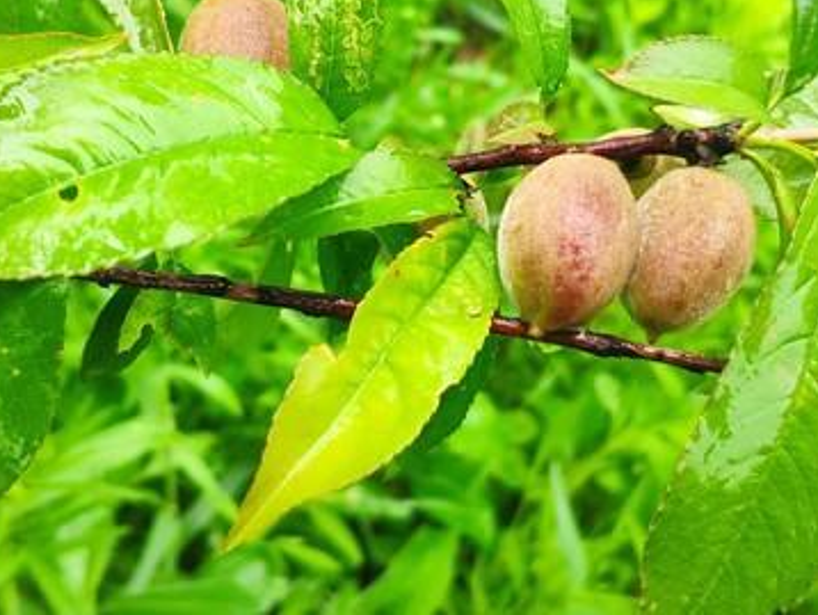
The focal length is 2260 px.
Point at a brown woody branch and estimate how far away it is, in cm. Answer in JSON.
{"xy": [464, 165], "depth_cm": 53.4}
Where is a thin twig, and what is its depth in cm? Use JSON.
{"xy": [348, 309], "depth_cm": 51.1}
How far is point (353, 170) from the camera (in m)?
0.49
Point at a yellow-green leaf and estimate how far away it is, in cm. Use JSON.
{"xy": [375, 376], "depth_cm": 46.4}
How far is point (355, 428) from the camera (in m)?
0.45
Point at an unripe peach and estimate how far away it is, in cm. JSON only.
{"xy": [567, 241], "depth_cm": 49.1}
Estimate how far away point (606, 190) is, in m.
0.50
